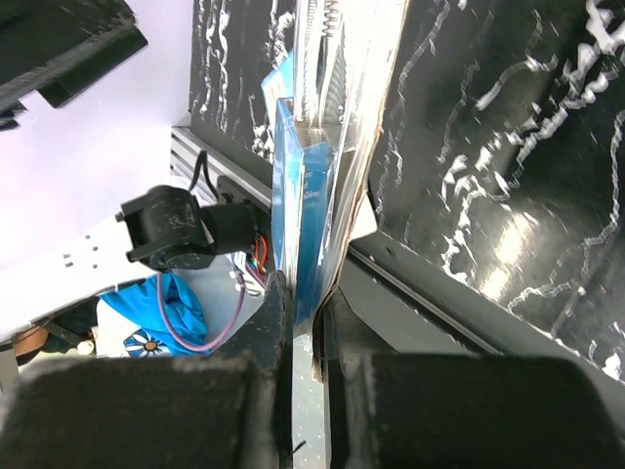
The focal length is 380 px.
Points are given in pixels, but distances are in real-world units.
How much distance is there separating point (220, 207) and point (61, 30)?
29.8cm

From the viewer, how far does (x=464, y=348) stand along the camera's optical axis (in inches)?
11.20

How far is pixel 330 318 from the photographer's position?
0.103 metres

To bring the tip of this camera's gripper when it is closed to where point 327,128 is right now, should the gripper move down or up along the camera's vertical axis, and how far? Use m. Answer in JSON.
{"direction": "up", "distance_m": 0.051}

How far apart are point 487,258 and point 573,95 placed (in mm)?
110

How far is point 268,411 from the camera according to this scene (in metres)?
0.047

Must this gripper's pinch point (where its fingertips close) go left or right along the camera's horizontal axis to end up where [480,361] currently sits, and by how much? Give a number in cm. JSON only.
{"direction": "right", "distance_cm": 1.6}

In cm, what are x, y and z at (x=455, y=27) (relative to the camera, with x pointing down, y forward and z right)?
(-14.3, 25.6, 9.4)

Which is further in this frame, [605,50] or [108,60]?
[108,60]

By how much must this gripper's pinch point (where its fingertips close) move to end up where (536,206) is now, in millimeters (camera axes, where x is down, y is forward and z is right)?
(-39, 84, 137)

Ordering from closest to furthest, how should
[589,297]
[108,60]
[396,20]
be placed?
[396,20], [589,297], [108,60]

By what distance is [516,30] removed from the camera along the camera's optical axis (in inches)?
8.98

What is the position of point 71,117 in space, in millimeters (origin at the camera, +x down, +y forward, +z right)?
(-185, 580, -375)

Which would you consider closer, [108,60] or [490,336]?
[108,60]

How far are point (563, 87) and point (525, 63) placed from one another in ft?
0.091

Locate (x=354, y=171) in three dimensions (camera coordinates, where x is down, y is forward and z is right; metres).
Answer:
(-0.018, 0.105, 0.010)

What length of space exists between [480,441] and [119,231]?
0.415m

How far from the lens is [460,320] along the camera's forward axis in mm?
294

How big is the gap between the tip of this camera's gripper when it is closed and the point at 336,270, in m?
0.036

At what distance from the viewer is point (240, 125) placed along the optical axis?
0.496 metres

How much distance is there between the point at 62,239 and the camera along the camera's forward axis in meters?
0.658

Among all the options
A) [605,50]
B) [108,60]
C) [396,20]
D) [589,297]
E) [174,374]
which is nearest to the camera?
[174,374]

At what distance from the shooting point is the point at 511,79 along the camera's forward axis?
0.234m

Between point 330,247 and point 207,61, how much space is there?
52.4 cm

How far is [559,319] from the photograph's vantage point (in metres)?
0.232

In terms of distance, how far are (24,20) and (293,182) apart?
14.7cm

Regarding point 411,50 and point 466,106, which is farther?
point 411,50
